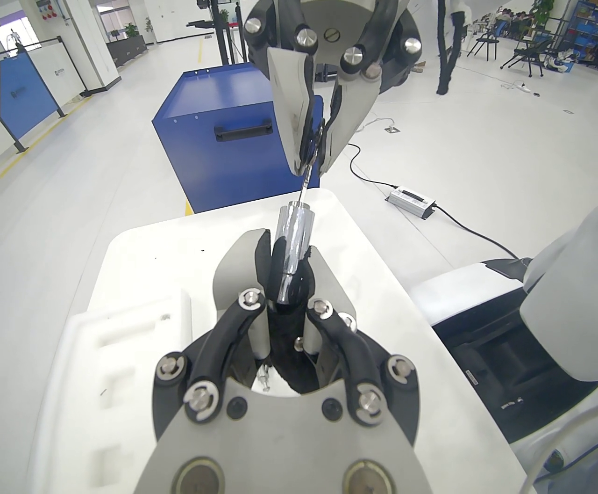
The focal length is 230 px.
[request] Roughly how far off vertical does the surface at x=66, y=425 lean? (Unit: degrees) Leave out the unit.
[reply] 82
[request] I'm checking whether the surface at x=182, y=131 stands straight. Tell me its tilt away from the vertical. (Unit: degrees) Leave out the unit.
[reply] 4
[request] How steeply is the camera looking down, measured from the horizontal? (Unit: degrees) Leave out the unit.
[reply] 46
